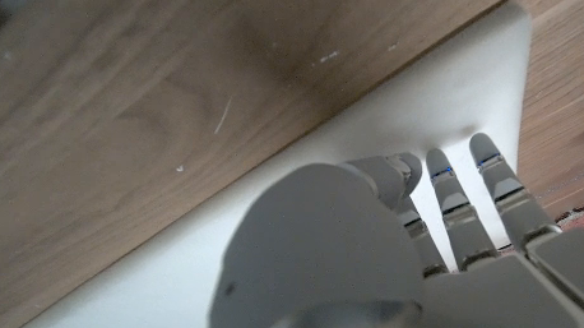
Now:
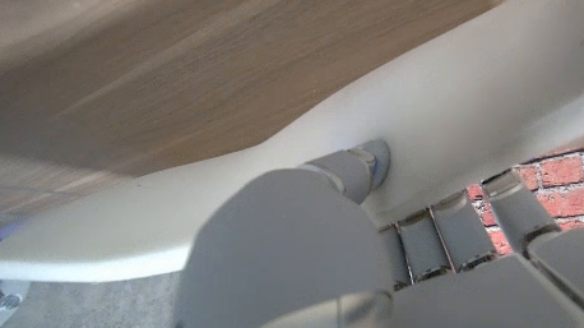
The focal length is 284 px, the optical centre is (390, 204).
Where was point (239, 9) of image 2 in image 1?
hidden
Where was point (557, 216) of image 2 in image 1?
hidden
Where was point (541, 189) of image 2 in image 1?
hidden
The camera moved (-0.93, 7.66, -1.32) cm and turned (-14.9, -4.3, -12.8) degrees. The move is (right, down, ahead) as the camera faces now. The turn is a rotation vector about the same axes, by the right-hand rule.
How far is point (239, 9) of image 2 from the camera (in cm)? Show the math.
In image 1: hidden, so can't triangulate
Depth by eye ≈ 21.3 cm
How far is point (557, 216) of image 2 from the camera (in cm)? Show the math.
In image 1: hidden, so can't triangulate
Depth by eye ≈ 67.0 cm
